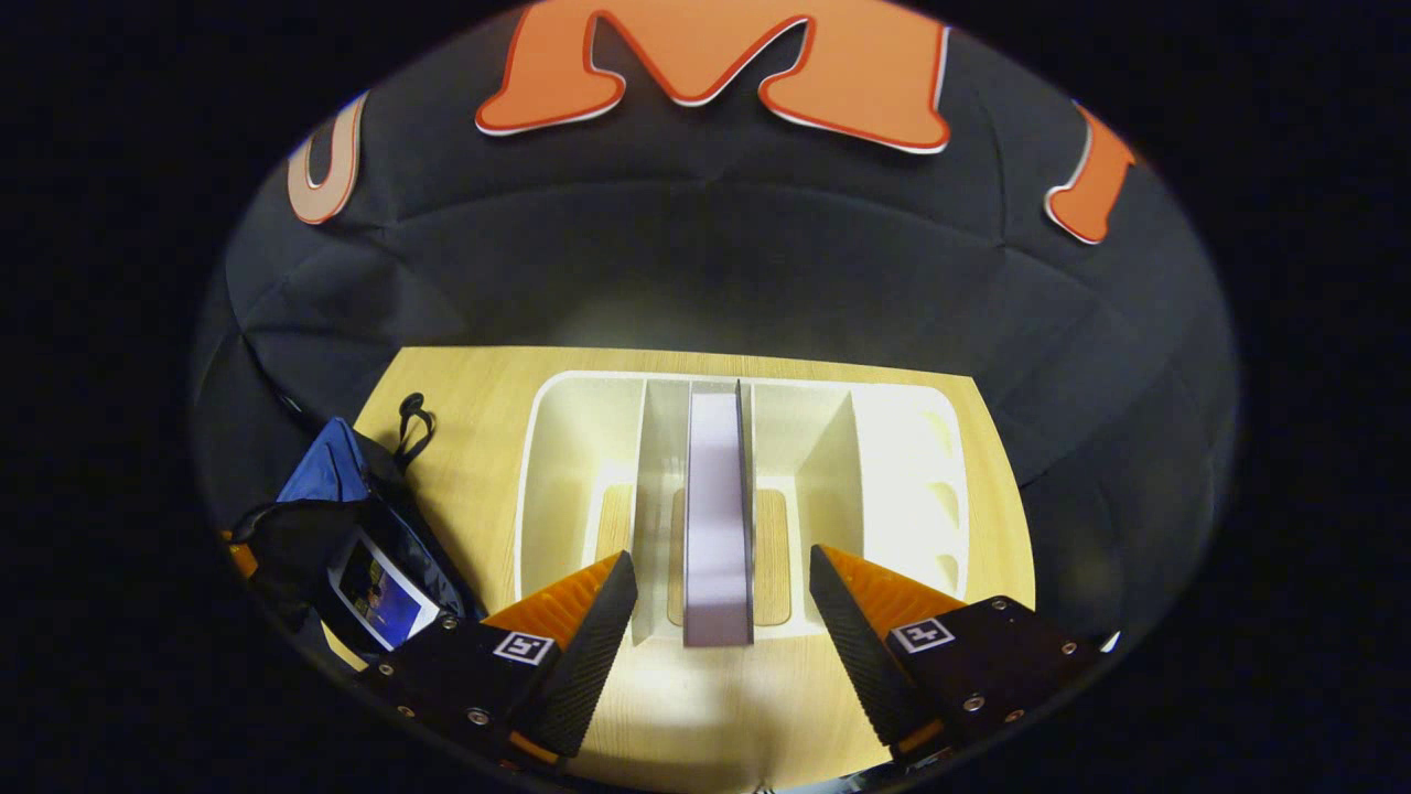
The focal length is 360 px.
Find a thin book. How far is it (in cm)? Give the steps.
Pixel: (717, 519)
Edges: (685, 514), (752, 514)
Apparent span = 752 − 685 = 67 px
Real span ≈ 3.2 cm
Depth = focal length × real span / apparent span = 360 × 3.2 / 67 = 17.2 cm
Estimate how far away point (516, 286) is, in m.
0.366
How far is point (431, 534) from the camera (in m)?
0.335
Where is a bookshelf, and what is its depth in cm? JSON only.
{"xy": [903, 440], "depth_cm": 26.6}
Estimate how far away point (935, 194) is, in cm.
21.0
